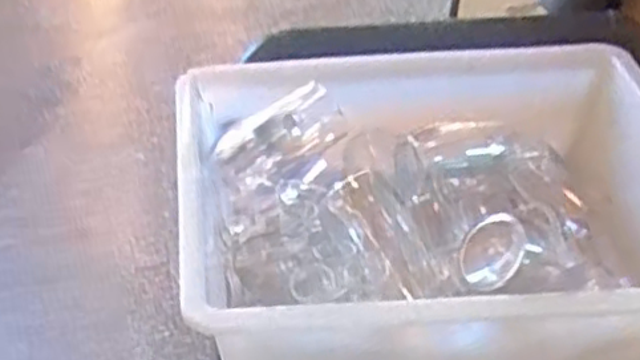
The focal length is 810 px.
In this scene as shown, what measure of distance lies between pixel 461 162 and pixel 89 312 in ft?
4.615

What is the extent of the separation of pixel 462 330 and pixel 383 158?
295mm

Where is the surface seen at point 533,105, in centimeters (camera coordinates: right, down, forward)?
(20.6, -7.1, 83.0)

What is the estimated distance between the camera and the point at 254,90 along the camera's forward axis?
31.04 inches

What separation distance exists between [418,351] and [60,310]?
152.9 centimetres

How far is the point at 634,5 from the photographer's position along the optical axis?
949 mm

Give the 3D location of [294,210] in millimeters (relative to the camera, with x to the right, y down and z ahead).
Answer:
(-21, 25, 636)

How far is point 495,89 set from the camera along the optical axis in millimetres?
812

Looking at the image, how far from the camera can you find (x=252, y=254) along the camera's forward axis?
0.638m

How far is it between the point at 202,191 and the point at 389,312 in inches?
8.32

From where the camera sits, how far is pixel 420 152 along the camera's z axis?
69.5 cm

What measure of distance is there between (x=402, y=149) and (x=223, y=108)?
0.614 ft

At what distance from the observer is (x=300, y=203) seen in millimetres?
634

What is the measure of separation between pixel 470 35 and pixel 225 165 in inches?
13.15

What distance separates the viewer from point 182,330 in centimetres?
175.0

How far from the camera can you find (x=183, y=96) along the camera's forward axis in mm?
726

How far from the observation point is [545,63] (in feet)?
2.664

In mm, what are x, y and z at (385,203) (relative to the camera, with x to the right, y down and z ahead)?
(50, 20, 639)
